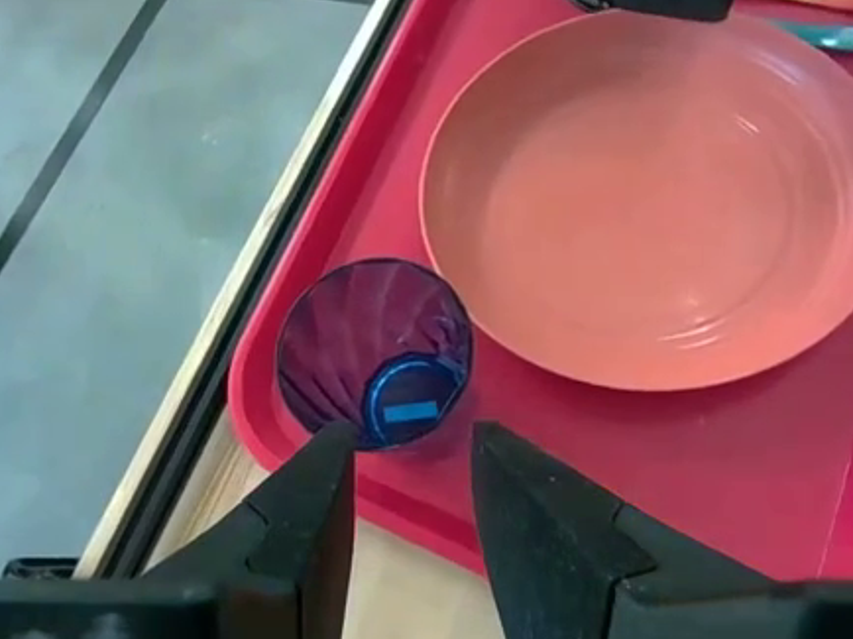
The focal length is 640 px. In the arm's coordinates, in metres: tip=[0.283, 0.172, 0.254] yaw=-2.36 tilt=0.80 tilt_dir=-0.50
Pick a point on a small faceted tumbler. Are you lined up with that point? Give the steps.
Small faceted tumbler: at (372, 366)
Going straight down, the gripper lands at: (524, 563)
Gap right in the image ≈ -0.077 m
Gap up in the image ≈ 0.113 m
Image right, in the arm's axes = (cos(yaw), sin(yaw)) = (cos(-2.36), sin(-2.36)) = (-0.710, -0.704)
Image up, in the arm's axes = (-sin(yaw), cos(yaw)) = (0.704, -0.710)
Move = gap right × image right + gap up × image up = -0.077 × (-0.710, -0.704) + 0.113 × (0.704, -0.710) = (0.134, -0.026) m
Target = tip + move = (0.283, 0.172) + (0.134, -0.026) = (0.417, 0.146) m
Length of the move = √(0.134² + (-0.026)²) = 0.136 m
Lined up (within 0.02 m)? 0.136 ≥ 0.02, so no
